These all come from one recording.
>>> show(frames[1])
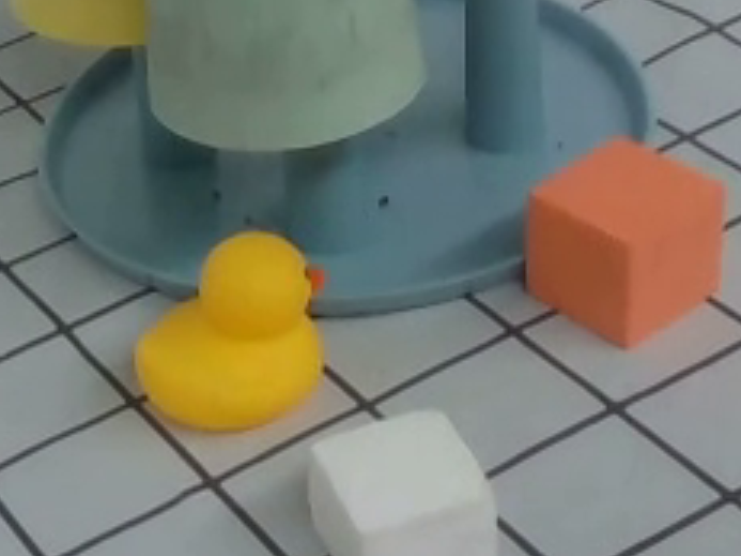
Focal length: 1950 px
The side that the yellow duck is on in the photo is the left.
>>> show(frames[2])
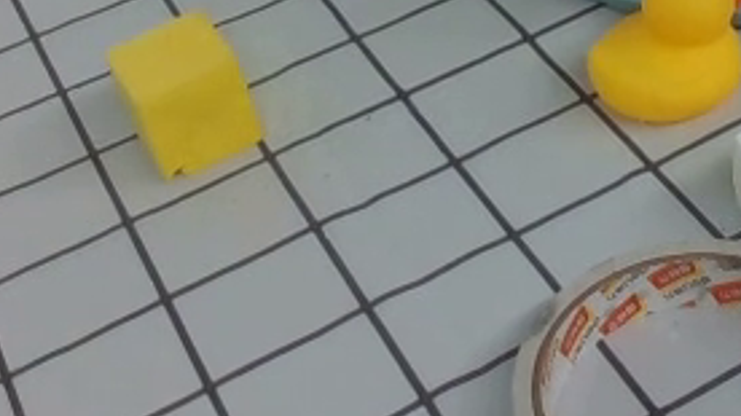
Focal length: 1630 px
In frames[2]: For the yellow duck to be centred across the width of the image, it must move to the left.
